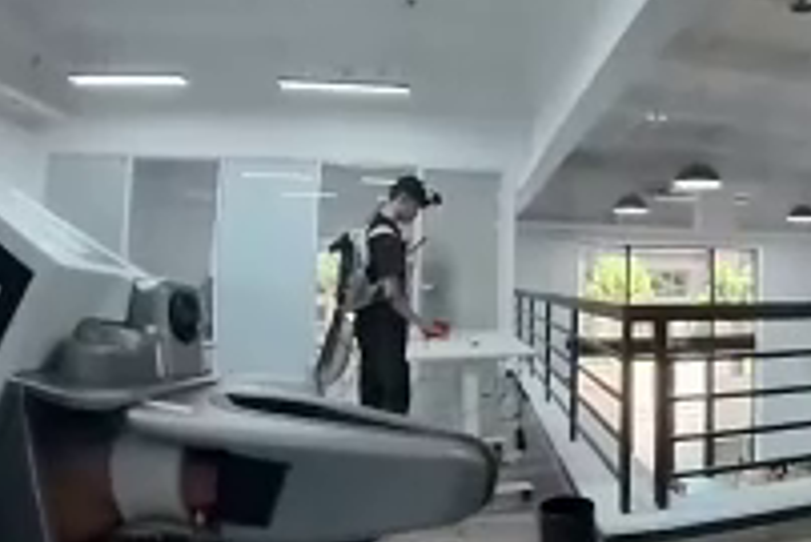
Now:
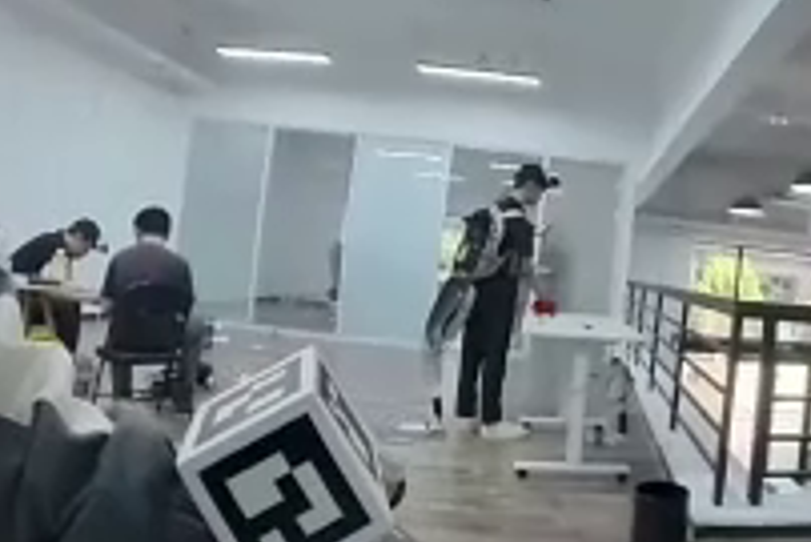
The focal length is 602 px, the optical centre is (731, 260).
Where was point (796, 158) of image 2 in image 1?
[677, 154]
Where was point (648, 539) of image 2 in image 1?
out of view
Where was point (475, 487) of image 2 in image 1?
hidden
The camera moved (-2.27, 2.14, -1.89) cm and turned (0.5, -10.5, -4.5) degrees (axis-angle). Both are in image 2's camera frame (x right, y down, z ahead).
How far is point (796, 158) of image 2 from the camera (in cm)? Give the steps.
Same point in image 1: (677, 154)
Lens distortion: small
Without the rotation = (677, 154) rotated by (-0.5, 10.5, 4.5) degrees = (796, 160)
Shift in y = 160 - 158 = 2 px, too small to triangulate
Depth by eye ~ 575.7 cm
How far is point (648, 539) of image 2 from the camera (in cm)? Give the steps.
Same point in image 1: out of view, so can't triangulate
Depth by eye ~ 220.5 cm
